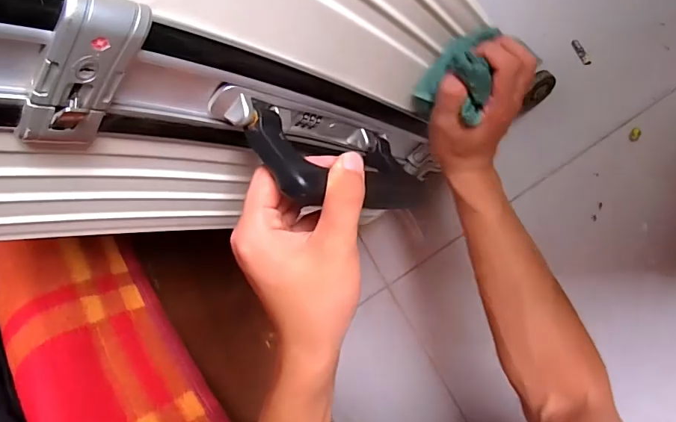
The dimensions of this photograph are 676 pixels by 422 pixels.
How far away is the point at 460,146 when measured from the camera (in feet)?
1.212

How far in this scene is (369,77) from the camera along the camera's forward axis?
1.116 feet

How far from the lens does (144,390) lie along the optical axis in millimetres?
496

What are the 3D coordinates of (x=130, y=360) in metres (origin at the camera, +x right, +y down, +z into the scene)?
(-0.266, 0.173, 0.509)

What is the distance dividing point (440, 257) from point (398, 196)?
113 millimetres

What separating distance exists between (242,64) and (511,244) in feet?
0.844

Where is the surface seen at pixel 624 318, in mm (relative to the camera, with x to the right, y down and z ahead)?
(368, 132, 496)

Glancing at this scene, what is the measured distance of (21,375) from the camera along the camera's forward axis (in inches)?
16.18

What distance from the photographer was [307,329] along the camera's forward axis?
254 millimetres

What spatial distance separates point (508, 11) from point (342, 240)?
1.746ft

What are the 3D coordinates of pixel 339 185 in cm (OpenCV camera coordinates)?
(0.0, -1.4, 24.8)

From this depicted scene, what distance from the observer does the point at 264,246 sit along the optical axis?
25.1 centimetres

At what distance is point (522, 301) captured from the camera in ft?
1.136

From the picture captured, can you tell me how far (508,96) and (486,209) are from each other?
0.098 metres

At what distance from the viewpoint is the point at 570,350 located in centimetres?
31.7

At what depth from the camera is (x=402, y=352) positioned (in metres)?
0.673
